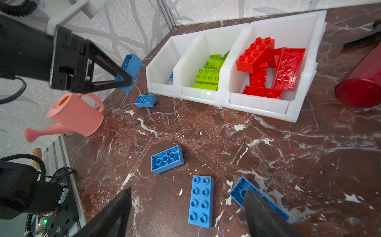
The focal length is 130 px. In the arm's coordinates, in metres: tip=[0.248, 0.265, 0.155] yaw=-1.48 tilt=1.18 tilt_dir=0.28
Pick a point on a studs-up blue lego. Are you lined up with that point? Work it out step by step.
Studs-up blue lego: pixel (201, 203)
Spot straight below the gripper: (224, 214)
Error right in the image ≈ -0.027 m
Error up in the image ≈ 0.013 m
Image right, in the arm's axes = (cos(yaw), sin(yaw)) = (cos(-1.48), sin(-1.48)) = (0.091, -0.996)
Image up, in the arm's axes = (-sin(yaw), cos(yaw)) = (0.996, 0.091)
Move = error right × image right + error up × image up = -0.027 × (0.091, -0.996) + 0.013 × (0.996, 0.091) = (0.010, 0.028) m
Target = tip + move = (0.248, 0.265) + (0.010, 0.028) = (0.258, 0.293) m
Distance to move = √(0.010² + 0.028²) = 0.030 m
Lined up (within 0.02 m)? 0.030 ≥ 0.02, so no
